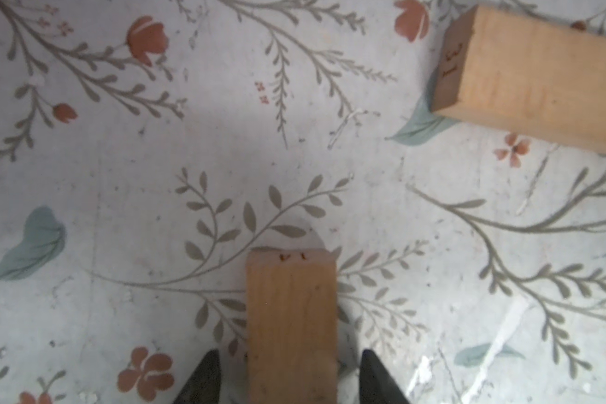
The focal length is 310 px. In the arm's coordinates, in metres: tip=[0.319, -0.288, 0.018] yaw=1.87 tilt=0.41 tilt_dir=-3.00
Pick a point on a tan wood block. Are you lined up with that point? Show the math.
Tan wood block: at (291, 297)
Spot straight below the gripper: (285, 371)
Offset right in the image ≈ 0.000 m
Offset up in the image ≈ 0.025 m
Image right, in the arm's axes = (cos(yaw), sin(yaw)) = (cos(1.87), sin(1.87)) = (-0.295, 0.956)
Image up, in the arm's axes = (-sin(yaw), cos(yaw)) = (-0.956, -0.295)
Move = offset right × image right + offset up × image up = 0.000 × (-0.295, 0.956) + 0.025 × (-0.956, -0.295) = (-0.024, -0.007) m
New position = tip + move = (0.319, -0.288) + (-0.024, -0.007) = (0.295, -0.295) m
Length of the move = √((-0.024)² + (-0.007)²) = 0.025 m
Lined up (within 0.02 m)? 0.025 ≥ 0.02, so no
